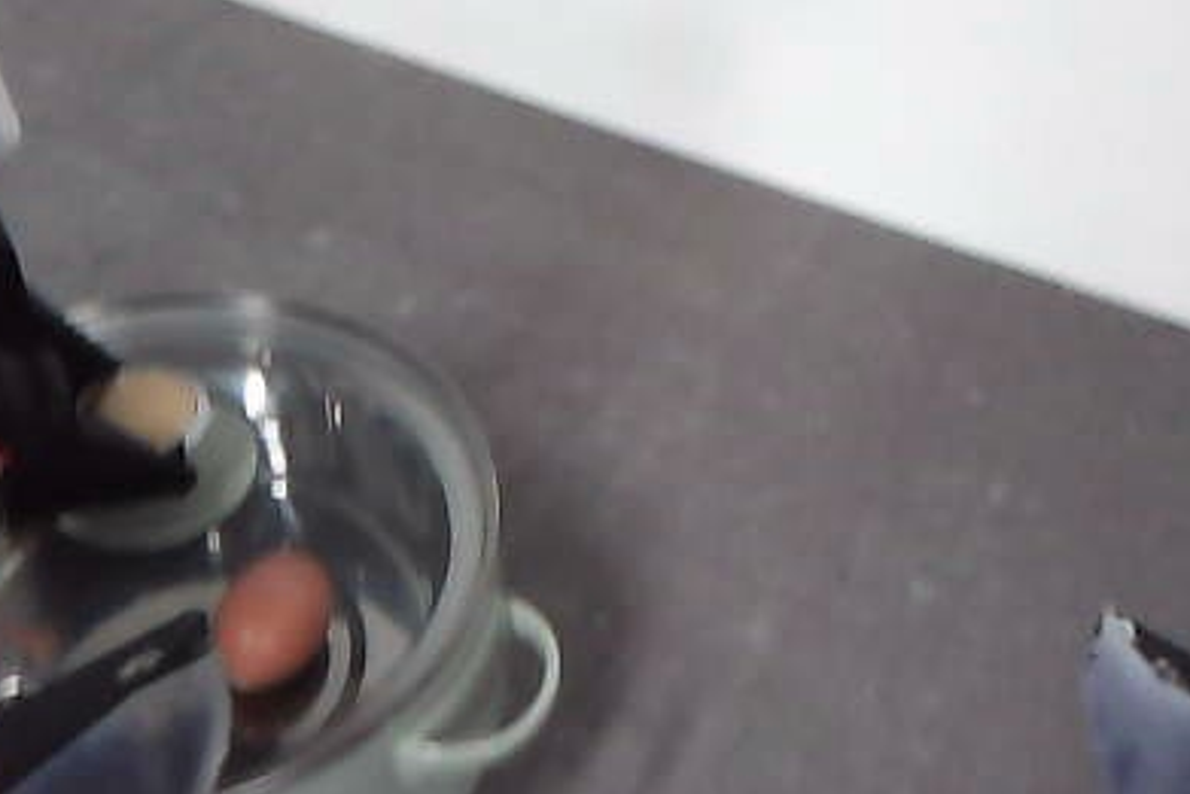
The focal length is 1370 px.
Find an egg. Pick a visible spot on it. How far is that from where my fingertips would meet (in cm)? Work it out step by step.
Where the fingertips would meet: at (659, 646), depth: about 13.4 cm
Egg: at (275, 612), depth: about 50.5 cm
Forward = object depth - fingertip depth = 50.5 - 13.4 = 37.1 cm
Right of the fingertips: about -14.1 cm
Down from the fingertips: about 5.9 cm
Straight-line distance = sqrt(forward^2 + right^2 + down^2) = sqrt(37.1^2 + (-14.1)^2 + 5.9^2) = 40.1 cm
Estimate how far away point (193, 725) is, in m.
0.120
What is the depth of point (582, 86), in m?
0.924
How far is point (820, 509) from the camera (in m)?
0.709
